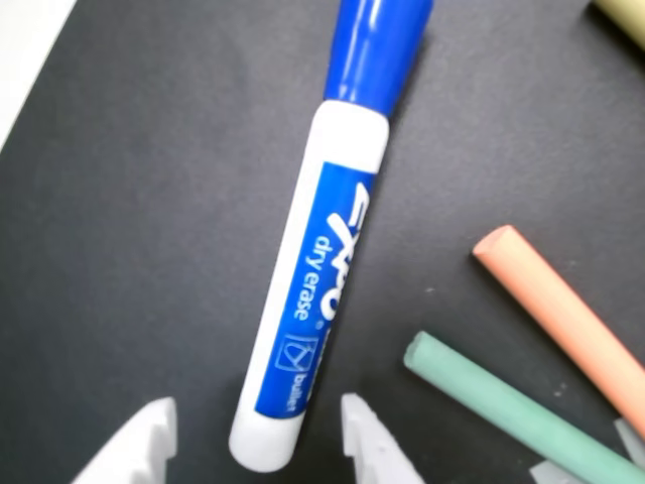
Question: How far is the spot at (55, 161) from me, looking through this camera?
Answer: Approximately 10.6 cm

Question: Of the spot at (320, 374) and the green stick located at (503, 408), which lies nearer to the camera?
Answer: The green stick located at (503, 408)

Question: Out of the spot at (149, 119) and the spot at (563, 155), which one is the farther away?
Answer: The spot at (149, 119)

